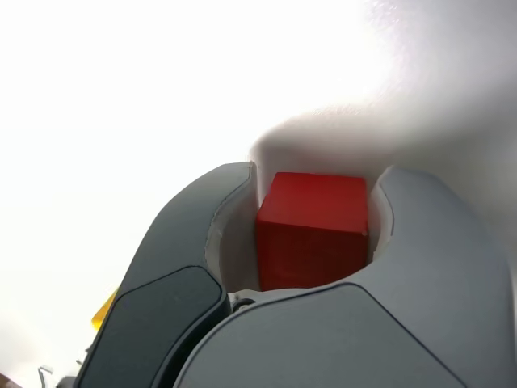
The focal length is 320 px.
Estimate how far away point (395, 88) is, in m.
0.123
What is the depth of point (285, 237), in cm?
11.4
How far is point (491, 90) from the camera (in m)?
0.114
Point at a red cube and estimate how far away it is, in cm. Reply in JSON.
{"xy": [311, 222], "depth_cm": 11.2}
